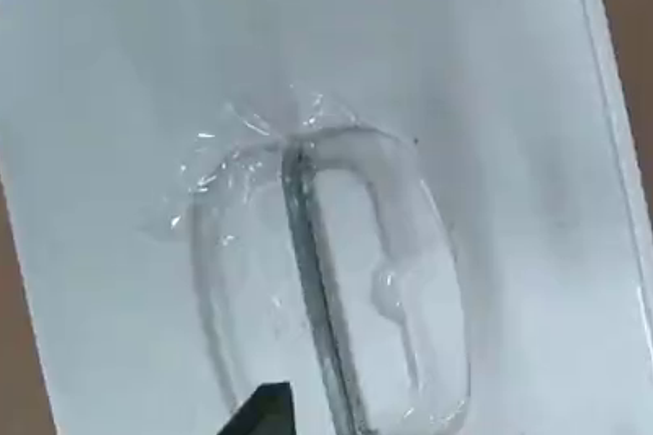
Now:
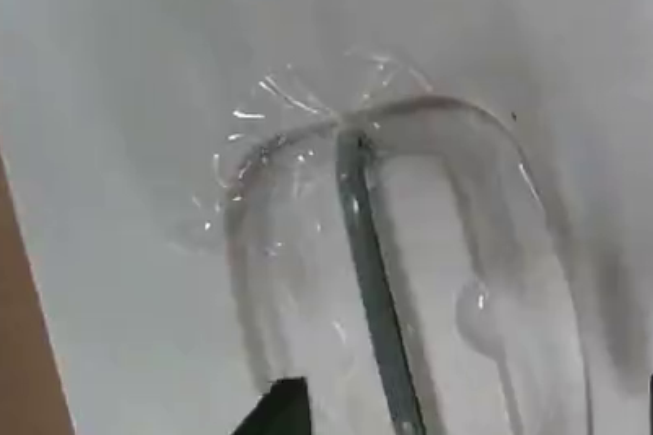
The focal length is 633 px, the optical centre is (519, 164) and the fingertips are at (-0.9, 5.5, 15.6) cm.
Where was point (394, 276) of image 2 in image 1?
[324, 259]
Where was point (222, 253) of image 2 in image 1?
[184, 240]
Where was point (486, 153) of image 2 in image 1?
[394, 168]
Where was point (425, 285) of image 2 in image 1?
[346, 265]
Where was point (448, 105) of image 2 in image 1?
[367, 131]
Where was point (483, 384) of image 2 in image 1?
[388, 341]
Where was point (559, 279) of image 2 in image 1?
[448, 264]
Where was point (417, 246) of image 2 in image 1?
[341, 236]
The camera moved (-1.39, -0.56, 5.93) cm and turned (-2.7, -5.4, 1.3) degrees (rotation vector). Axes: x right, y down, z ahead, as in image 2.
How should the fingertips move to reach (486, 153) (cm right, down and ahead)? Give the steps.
Match in image 1: (394, 168)
Lens distortion: small
With the camera's turn undone = (394, 168) rotated by (2.7, 5.4, -1.3) degrees = (455, 140)
Disparity in x = 455 − 486 = -31 px
Pixels from centre = 455 − 519 = -64 px
Depth = (focal length × move right − pixels from centre × move ahead) ÷ disparity = (633 × (-1.39) − (-64) × 5.93) ÷ (-31) = (-879.87 − (-379.52)) ÷ (-31) = -500.35 ÷ (-31) = 16.1 cm
Right of the camera = (x − centre x) × depth ÷ focal length = (486 − 519) × 16.1 ÷ 633 = -0.8 cm
Down from the camera = (y − centre y) × depth ÷ focal length = (153 − 164) × 16.1 ÷ 633 = -0.3 cm
Offset = (right, down, depth) − fingertips = (-0.8, -0.3, 16.1) − (-0.9, 5.5, 15.6) = (0.1, -5.8, 0.5) cm
Would closing now pinch that exact spot? no
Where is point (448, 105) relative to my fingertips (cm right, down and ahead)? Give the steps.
Match in image 1: (367, 131)
Lens distortion: small
With the camera's turn undone = (367, 131) rotated by (2.7, 5.4, -1.3) degrees = (427, 105)
Disparity in x = 427 − 448 = -21 px
Pixels from centre = 427 − 519 = -92 px
Depth = (focal length × move right − pixels from centre × move ahead) ÷ disparity = (633 × (-1.39) − (-92) × 5.93) ÷ (-21) = (-879.87 − (-545.56)) ÷ (-21) = -334.31 ÷ (-21) = 15.9 cm
Right of the camera = (x − centre x) × depth ÷ focal length = (448 − 519) × 15.9 ÷ 633 = -1.8 cm
Down from the camera = (y − centre y) × depth ÷ focal length = (105 − 164) × 15.9 ÷ 633 = -1.5 cm
Offset = (right, down, depth) − fingertips = (-1.8, -1.5, 15.9) − (-0.9, 5.5, 15.6) = (-0.9, -7.0, 0.3) cm
Would closing now pinch that exact spot? no
